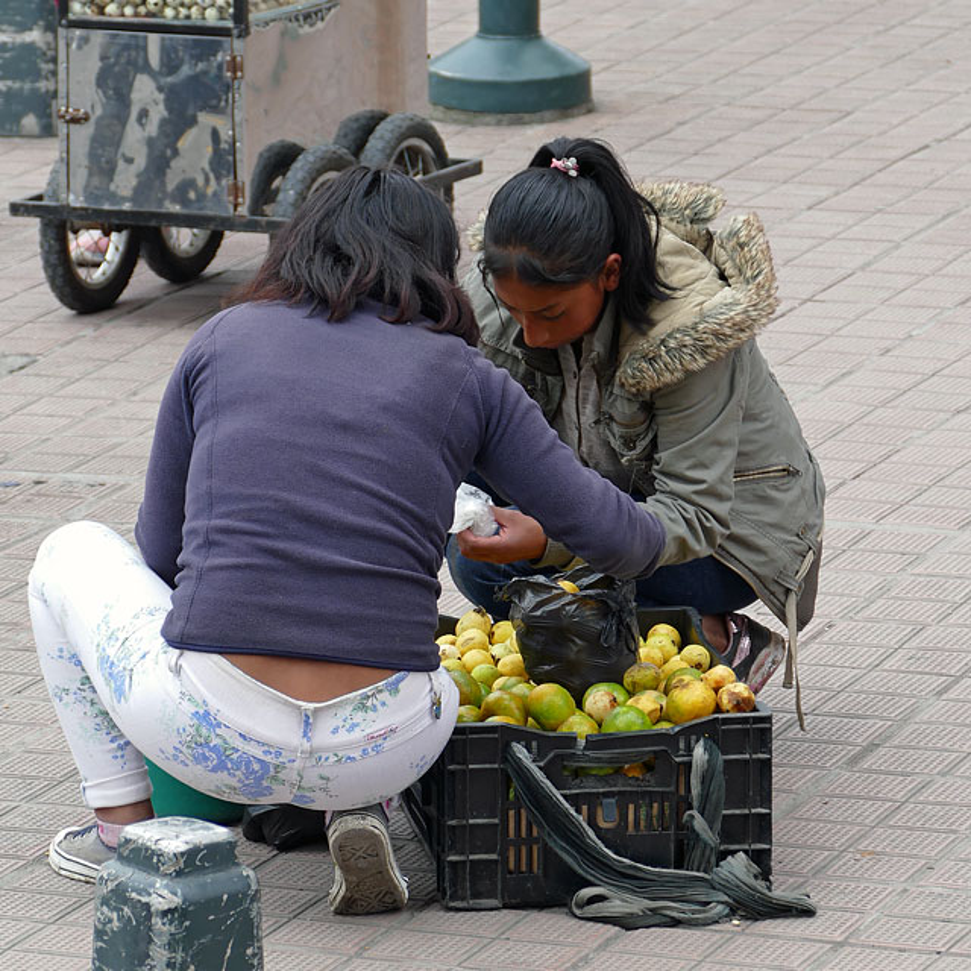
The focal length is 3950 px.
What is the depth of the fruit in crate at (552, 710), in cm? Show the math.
Endpoints: (533, 687), (566, 720)
Actual size ≈ 8.2 cm
Size in the image = √((566 - 533)² + (720 - 687)²) = 47 px
Distance from the camera = focal length · actual size / size in the image = 3950 · 8.2 / 47 = 689.1 cm
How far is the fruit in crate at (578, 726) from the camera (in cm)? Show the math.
Endpoints: (564, 720), (598, 732)
Actual size ≈ 6.3 cm
Size in the image = √((598 - 564)² + (732 - 720)²) = 36 px
Distance from the camera = focal length · actual size / size in the image = 3950 · 6.3 / 36 = 691.2 cm
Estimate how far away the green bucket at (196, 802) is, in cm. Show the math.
Endpoints: (147, 774), (242, 820)
Actual size ≈ 18.6 cm
Size in the image = √((242 - 147)² + (820 - 774)²) = 106 px
Distance from the camera = focal length · actual size / size in the image = 3950 · 18.6 / 106 = 693.1 cm
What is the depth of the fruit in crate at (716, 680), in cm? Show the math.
Endpoints: (706, 684), (732, 670)
Actual size ≈ 5.3 cm
Size in the image = √((732 - 706)² + (684 - 670)²) = 30 px
Distance from the camera = focal length · actual size / size in the image = 3950 · 5.3 / 30 = 697.8 cm
